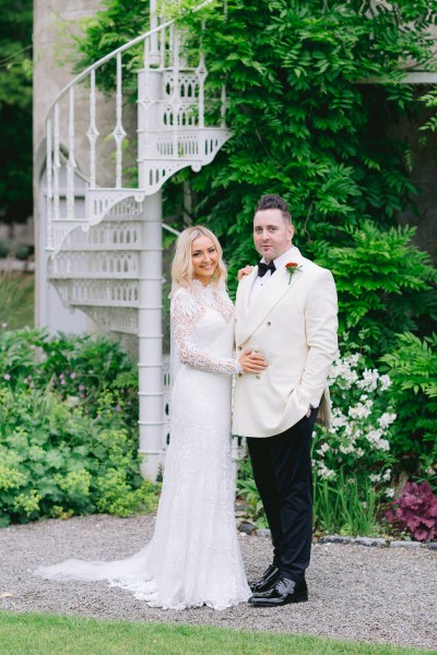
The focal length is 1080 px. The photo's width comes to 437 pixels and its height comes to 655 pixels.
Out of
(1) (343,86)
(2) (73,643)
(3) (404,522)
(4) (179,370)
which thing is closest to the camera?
(2) (73,643)

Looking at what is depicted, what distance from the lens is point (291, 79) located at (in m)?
8.33

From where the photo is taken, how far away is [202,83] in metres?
8.31

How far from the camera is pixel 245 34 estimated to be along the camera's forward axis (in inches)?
326

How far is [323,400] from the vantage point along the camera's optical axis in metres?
5.79

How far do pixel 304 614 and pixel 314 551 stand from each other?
142 cm

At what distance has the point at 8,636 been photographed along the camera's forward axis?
4.99 meters

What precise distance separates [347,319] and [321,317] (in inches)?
110

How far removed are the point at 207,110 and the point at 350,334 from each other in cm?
211

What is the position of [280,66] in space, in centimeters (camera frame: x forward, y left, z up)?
(838, -48, 203)

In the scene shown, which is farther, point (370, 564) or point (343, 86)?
point (343, 86)

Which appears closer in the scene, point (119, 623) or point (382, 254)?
point (119, 623)

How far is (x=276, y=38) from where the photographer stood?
327 inches

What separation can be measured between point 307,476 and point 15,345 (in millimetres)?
4781

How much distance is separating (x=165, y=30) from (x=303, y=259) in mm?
3750

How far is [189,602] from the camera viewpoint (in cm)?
554

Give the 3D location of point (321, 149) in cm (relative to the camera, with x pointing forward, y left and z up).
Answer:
(870, -83, 144)

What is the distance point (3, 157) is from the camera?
24.3 m

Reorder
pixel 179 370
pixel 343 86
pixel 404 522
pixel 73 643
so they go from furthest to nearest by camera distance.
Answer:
pixel 343 86 > pixel 404 522 > pixel 179 370 > pixel 73 643

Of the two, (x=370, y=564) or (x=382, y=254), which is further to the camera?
(x=382, y=254)

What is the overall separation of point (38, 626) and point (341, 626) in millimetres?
1448

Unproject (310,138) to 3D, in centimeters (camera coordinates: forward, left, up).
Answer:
(865, -74, 151)

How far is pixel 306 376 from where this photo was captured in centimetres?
540
